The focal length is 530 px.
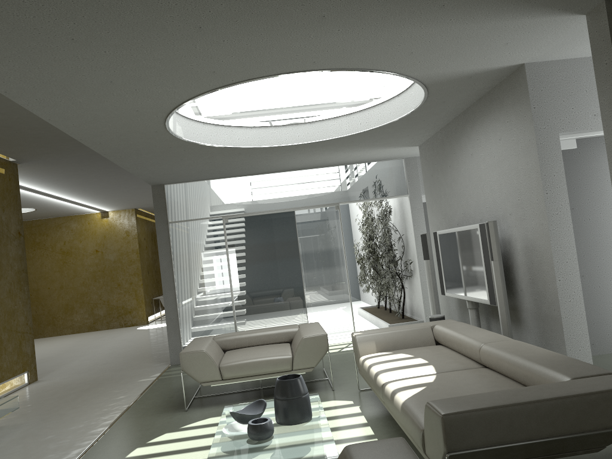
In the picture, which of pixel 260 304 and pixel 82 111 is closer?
pixel 82 111

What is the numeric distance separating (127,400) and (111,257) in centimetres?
968

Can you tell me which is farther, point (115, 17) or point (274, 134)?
point (274, 134)

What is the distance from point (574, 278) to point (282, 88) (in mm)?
3044

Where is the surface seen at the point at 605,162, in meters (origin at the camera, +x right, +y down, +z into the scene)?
(2.53, -0.57, 4.47)

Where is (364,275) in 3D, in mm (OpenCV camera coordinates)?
(1127, 875, 10142)

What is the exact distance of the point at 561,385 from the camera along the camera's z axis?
2.60m

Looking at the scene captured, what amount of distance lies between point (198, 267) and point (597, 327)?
5.40 m

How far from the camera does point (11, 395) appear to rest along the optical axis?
23.2 ft

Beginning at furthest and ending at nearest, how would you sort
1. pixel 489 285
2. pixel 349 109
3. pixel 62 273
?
pixel 62 273, pixel 349 109, pixel 489 285

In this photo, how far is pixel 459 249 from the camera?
5.65m

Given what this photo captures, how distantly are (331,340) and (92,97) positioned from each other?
526 cm

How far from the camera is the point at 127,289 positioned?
1487 centimetres

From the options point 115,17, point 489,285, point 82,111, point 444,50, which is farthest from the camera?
point 489,285

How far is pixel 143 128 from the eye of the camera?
16.0ft

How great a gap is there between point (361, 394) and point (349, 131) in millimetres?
2909

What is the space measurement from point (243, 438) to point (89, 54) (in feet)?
8.59

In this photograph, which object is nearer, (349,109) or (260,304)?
(349,109)

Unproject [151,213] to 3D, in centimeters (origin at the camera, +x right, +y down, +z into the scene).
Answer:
(-499, -51, 1712)

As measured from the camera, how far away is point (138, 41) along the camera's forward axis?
305cm

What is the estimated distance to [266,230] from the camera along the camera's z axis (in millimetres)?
8025

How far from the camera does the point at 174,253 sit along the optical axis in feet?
26.1

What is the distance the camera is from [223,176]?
7.93m
